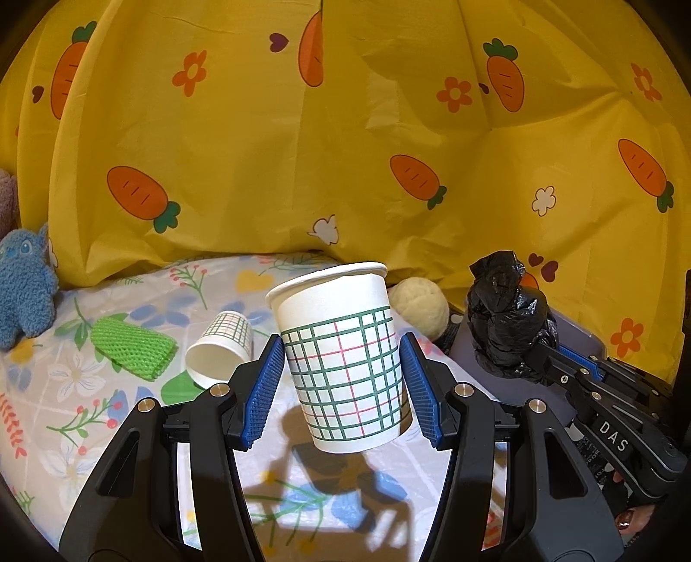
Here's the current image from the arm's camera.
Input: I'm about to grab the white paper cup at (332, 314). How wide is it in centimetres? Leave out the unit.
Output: 4.5
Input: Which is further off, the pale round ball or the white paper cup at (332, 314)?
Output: pale round ball
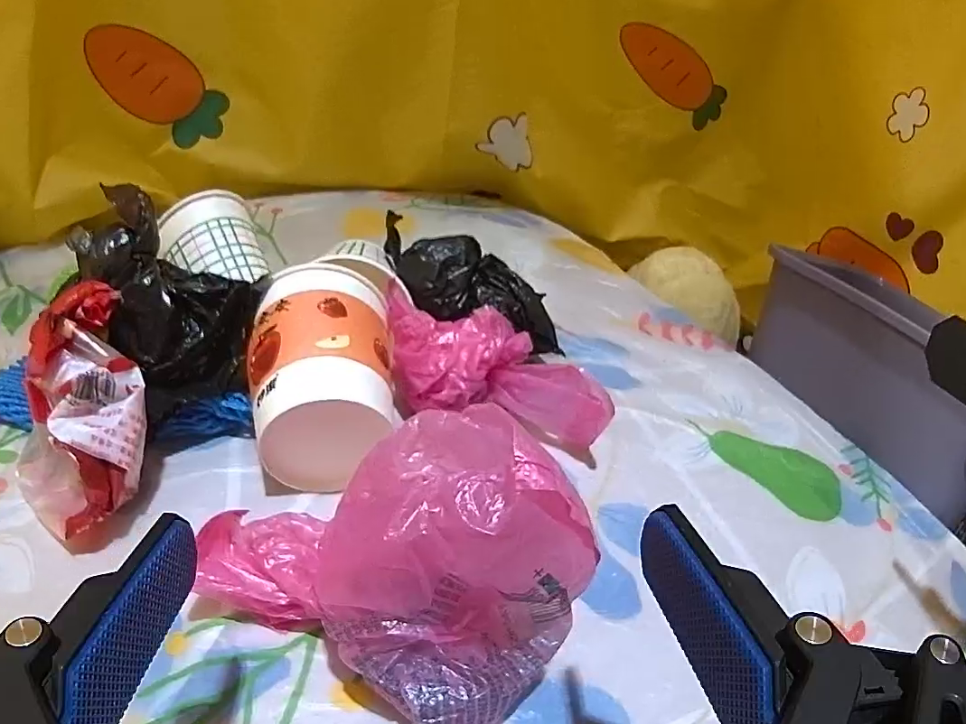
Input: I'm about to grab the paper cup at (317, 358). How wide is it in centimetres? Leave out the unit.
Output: 5.6
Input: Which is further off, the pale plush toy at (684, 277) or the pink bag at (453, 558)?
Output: pale plush toy
